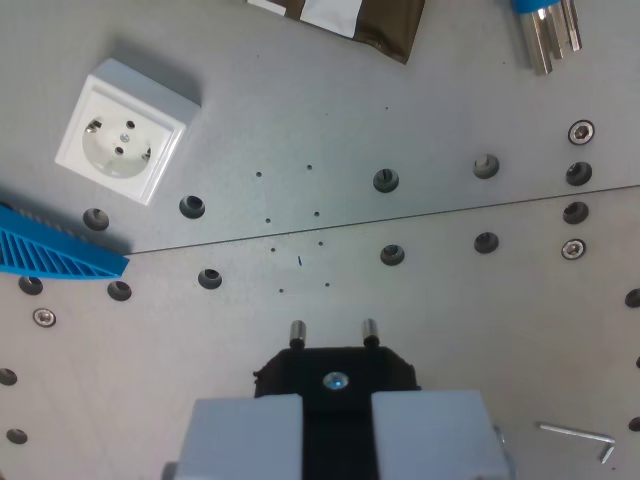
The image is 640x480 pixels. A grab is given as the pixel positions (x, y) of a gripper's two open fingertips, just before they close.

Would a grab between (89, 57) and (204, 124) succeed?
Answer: Yes

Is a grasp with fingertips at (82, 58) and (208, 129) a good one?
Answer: Yes

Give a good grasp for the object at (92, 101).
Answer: [[66, 97], [191, 161]]

